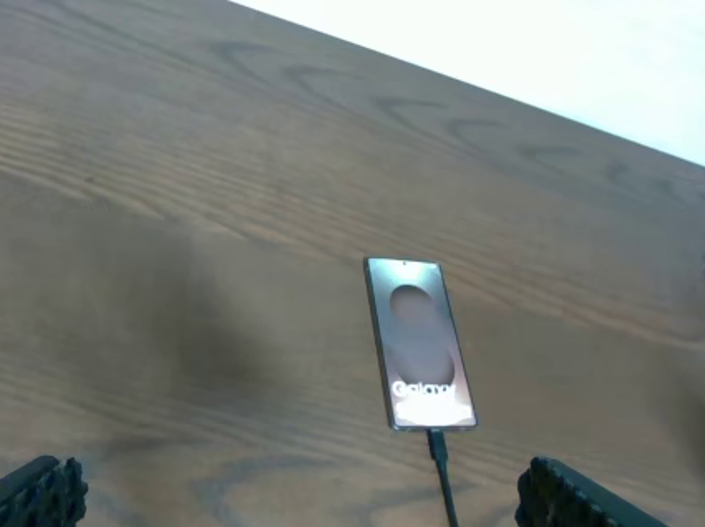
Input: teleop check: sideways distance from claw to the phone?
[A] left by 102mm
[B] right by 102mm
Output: [B] right by 102mm
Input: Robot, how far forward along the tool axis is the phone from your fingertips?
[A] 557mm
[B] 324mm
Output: [B] 324mm
